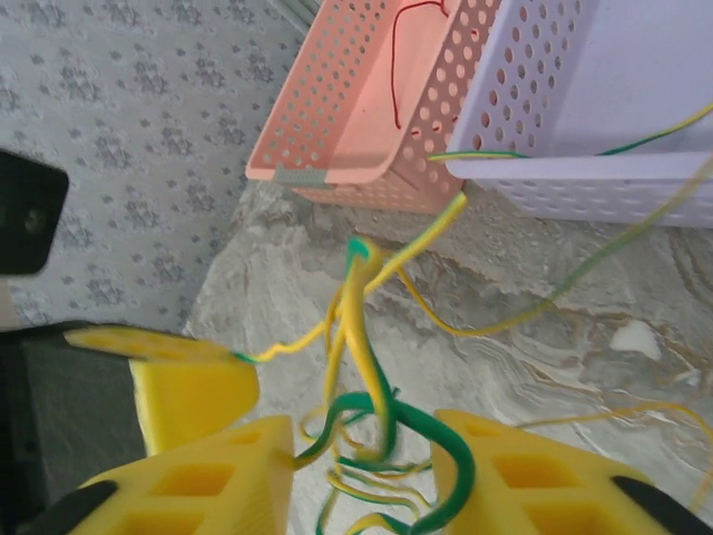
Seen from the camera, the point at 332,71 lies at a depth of 0.47 m.
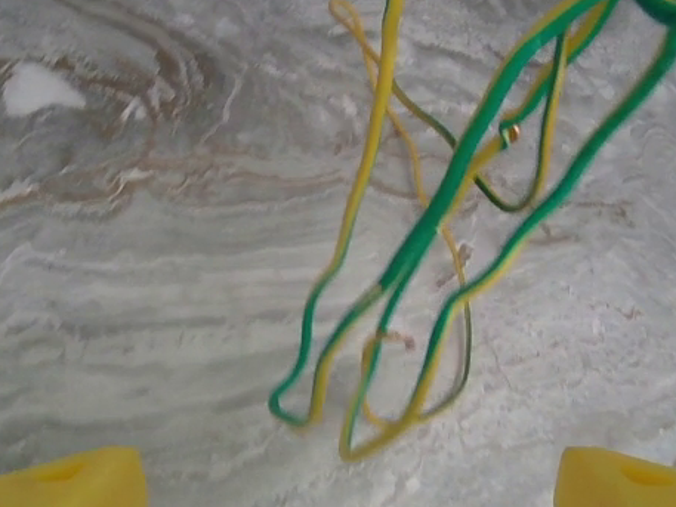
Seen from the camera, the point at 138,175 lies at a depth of 0.18 m.
